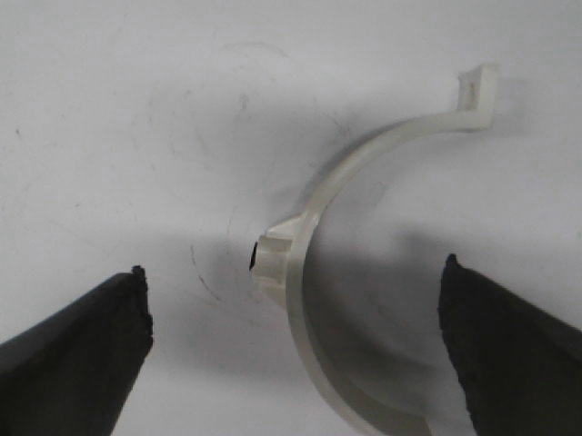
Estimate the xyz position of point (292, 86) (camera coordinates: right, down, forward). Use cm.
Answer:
(0.0, -4.3, 17.1)

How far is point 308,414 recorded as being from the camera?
17.8 centimetres

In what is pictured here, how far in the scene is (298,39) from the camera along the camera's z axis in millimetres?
170

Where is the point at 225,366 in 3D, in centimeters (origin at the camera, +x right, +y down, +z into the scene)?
(-2.7, 6.7, 17.9)

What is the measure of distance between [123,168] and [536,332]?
15.0 cm

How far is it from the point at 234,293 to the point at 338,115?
8.1 centimetres

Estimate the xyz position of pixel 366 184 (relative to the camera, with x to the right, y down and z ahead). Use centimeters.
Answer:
(2.9, -0.5, 17.2)

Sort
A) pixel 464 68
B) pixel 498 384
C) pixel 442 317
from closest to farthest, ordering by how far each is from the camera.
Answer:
1. pixel 498 384
2. pixel 442 317
3. pixel 464 68

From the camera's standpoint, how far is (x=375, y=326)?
0.575 feet

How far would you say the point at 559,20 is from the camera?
16.6cm

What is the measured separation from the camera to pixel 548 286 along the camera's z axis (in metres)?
0.17

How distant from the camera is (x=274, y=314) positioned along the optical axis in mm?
177

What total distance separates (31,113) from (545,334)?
0.18 m

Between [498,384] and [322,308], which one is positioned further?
[322,308]

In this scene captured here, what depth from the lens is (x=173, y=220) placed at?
17.6cm

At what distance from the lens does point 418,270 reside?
173 mm

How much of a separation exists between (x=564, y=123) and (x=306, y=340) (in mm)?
125

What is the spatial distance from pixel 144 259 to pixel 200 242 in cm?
2.3

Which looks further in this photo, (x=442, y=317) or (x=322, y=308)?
(x=322, y=308)

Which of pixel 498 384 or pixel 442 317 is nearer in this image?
pixel 498 384

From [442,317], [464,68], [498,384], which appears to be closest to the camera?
[498,384]

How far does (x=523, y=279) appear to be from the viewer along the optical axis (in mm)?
172

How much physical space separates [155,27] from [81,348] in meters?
0.13
